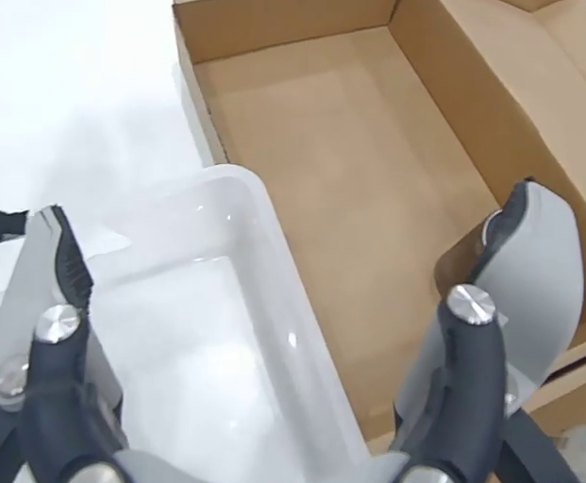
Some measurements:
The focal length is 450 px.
- What depth does the camera see the spot at 220,127 at? I need it in millimetres. A rough figure will do. Leave out the unit.
= 351
- From where the camera is, is the spot at 162,195 the more distant one compared to the spot at 221,411? Reply YES or NO.
= NO.
- I want to know how far the spot at 531,17 is from the camera. I need it in millimetres. A rough figure will do. Leave out the unit.
= 461
- what is distance between the spot at 255,386 and the spot at 220,127
I need it in millimetres. A rough figure will do. Leave out the unit.
= 193
- Is the spot at 255,386 nearer to the camera than the spot at 382,194, or the other way round?
= spot at 255,386
